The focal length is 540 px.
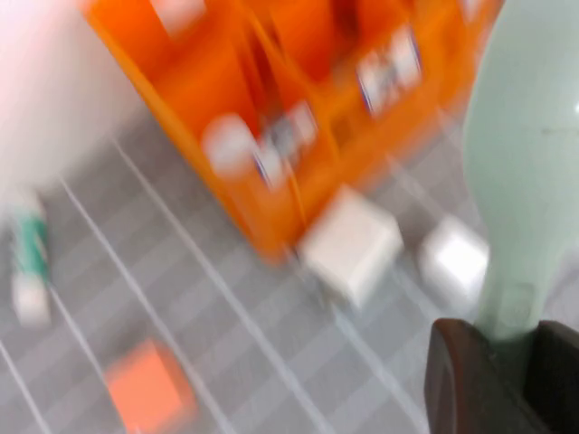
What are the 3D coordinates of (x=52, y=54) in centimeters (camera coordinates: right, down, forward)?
(-14.8, -10.8, 34.9)

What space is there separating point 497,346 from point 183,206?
0.330 m

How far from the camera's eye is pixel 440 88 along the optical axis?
0.371 metres

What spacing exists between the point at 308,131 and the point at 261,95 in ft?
0.449

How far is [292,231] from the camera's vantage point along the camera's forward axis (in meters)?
0.367

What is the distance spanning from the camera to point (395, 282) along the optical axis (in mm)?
370

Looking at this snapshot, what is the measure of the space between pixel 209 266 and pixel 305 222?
0.081 meters

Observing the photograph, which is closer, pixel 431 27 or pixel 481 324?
pixel 481 324

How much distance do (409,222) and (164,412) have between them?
0.671 ft

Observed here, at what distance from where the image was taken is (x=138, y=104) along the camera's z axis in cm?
42.9

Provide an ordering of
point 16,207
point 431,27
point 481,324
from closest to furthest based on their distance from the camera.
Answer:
point 481,324
point 431,27
point 16,207

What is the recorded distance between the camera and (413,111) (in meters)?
0.369

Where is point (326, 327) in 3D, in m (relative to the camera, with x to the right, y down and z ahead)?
(0.027, 0.070, 0.366)

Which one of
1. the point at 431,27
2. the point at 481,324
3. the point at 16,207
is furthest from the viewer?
the point at 16,207

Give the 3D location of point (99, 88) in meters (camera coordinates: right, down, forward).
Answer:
(-0.133, -0.097, 0.392)

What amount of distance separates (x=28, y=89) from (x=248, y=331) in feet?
0.701

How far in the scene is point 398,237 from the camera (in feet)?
1.179

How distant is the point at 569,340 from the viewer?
0.100m

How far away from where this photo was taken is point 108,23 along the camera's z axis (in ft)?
1.148

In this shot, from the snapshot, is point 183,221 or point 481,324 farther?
point 183,221

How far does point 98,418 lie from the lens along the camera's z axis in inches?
14.47

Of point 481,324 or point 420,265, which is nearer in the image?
point 481,324

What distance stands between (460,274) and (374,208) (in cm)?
8.3
